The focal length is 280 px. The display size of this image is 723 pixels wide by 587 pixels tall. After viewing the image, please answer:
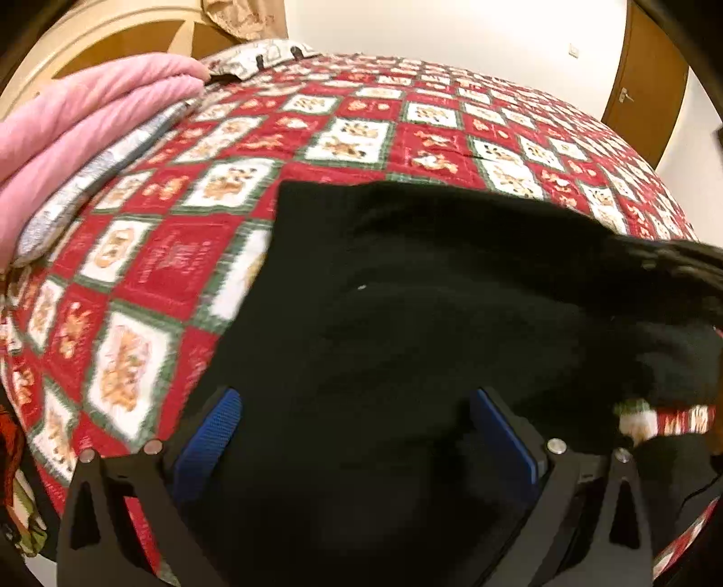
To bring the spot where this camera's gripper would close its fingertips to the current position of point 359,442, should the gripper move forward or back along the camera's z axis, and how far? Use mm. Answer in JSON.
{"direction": "back", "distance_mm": 22}

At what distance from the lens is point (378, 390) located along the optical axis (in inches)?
4.77

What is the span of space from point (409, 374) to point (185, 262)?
17.4cm

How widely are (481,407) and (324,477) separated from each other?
7.0cm

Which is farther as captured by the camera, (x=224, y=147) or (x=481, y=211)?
(x=224, y=147)

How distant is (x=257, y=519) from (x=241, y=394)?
0.196ft

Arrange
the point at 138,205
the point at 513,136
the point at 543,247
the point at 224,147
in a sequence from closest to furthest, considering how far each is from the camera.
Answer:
the point at 543,247
the point at 138,205
the point at 224,147
the point at 513,136

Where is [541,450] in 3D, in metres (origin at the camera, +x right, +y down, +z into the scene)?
(0.057, 0.043, 0.061)

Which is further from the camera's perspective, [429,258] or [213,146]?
[213,146]

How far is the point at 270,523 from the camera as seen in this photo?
0.291ft

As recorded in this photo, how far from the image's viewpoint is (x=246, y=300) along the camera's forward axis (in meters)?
0.154

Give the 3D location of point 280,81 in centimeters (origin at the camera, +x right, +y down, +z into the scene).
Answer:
(-17.8, -54.9, 48.7)

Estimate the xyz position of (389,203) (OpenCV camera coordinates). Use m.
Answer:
(0.022, -0.065, 0.163)

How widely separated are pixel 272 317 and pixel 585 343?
0.185 meters

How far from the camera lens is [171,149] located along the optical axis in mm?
318

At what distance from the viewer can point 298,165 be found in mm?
244

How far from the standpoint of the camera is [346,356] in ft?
0.424

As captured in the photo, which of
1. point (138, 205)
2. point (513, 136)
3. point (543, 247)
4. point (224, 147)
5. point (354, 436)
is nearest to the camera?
point (354, 436)

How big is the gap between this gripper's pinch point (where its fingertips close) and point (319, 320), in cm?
3.4

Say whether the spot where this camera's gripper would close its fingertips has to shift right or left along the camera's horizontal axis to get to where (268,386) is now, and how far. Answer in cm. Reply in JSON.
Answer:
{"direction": "left", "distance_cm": 4.0}

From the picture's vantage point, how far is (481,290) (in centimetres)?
14.8

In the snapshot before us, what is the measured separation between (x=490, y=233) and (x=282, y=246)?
0.426ft

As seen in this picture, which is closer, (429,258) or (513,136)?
(429,258)

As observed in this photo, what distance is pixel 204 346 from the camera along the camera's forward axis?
146 mm

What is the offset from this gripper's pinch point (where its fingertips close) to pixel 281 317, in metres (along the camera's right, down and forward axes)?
(-0.038, -0.030, 0.012)

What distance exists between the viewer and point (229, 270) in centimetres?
17.3

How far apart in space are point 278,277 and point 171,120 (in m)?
0.514
